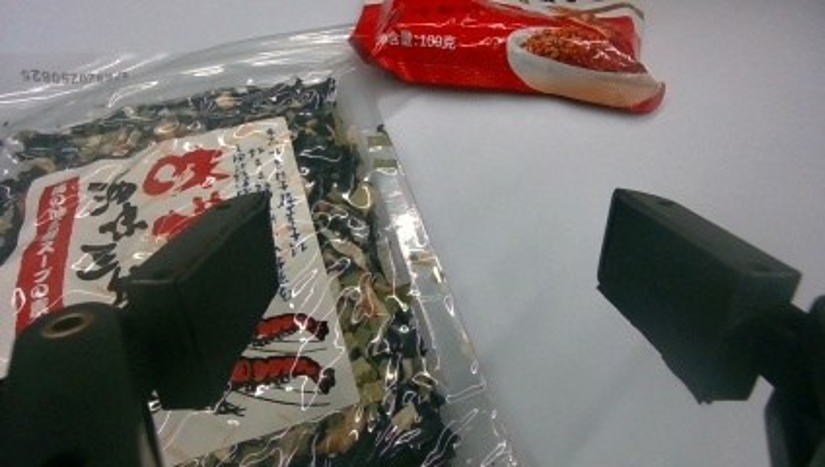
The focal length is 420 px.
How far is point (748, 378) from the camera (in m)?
0.070
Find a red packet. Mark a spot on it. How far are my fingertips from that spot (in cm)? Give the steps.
Where the fingertips would meet: at (431, 215), depth ≈ 10.8 cm
Red packet: at (506, 49), depth ≈ 18.8 cm
Ahead = object depth - fingertip depth = 18.8 - 10.8 = 8.0 cm
Right of the fingertips ≈ 3.7 cm
Down from the fingertips ≈ -7.8 cm
Total distance = √(ahead² + right² + down²) = √(8.0² + 3.7² + (-7.8)²) = 11.8 cm
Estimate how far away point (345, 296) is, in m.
0.137
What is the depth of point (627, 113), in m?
0.197
